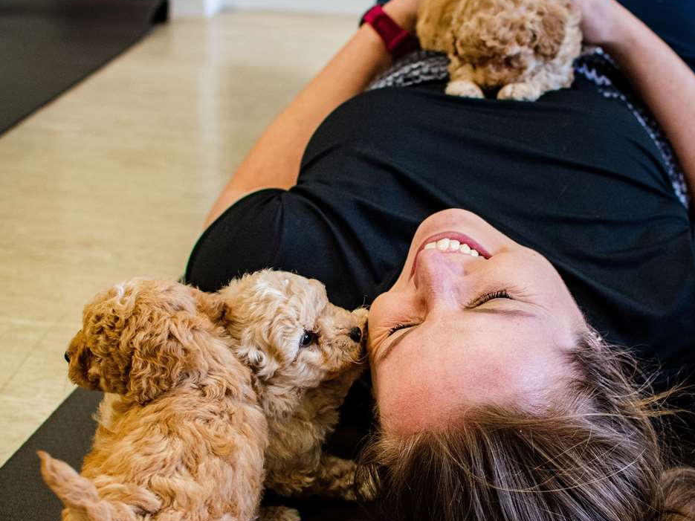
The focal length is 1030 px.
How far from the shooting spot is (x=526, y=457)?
115 cm

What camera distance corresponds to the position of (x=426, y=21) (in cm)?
191

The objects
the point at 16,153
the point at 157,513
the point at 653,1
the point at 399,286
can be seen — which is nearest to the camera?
the point at 157,513

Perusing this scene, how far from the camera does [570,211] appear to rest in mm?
1546

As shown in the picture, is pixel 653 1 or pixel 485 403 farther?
pixel 653 1

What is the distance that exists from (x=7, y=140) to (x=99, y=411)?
1.72 m

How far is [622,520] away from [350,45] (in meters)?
1.15

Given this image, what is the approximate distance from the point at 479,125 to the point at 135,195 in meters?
1.24

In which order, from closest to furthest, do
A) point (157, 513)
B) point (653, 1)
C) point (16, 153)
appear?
point (157, 513) < point (653, 1) < point (16, 153)

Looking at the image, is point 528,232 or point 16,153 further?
point 16,153

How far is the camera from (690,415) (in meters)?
1.48

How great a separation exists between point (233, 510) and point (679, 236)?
0.80 meters

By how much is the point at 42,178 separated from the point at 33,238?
1.18 ft

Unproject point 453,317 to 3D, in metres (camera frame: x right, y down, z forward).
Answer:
(0.13, 0.07, 1.23)

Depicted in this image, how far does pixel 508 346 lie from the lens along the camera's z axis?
120 cm

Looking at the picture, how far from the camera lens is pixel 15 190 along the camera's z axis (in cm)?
268

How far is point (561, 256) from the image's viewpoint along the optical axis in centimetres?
149

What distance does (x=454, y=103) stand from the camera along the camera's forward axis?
171 centimetres

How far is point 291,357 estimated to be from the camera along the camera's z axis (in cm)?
126

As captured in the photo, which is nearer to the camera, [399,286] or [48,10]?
[399,286]

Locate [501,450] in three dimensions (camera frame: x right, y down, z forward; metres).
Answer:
(0.17, 0.22, 1.16)

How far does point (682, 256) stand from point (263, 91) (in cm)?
205

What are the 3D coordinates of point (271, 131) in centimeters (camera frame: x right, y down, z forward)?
(-13, -23, 187)
